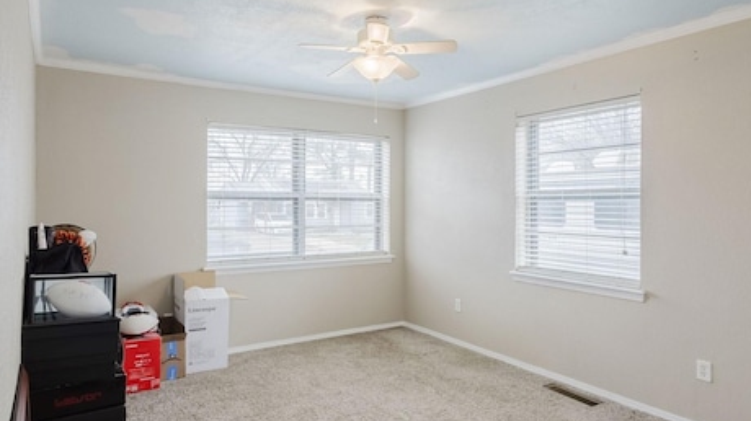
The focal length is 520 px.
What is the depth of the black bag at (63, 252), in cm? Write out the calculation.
Opposite edges: (28, 249), (92, 249)
Physical size ≈ 33.2 cm
Apparent size = 92 − 28 = 64 px
Distance from the camera = focal length × physical size ÷ apparent size = 520 × 33.2 ÷ 64 = 269.8 cm
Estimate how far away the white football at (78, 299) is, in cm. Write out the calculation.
Opposite edges: (46, 298), (108, 298)
Physical size ≈ 26.1 cm
Apparent size = 108 − 46 = 62 px
Distance from the camera = focal length × physical size ÷ apparent size = 520 × 26.1 ÷ 62 = 218.9 cm
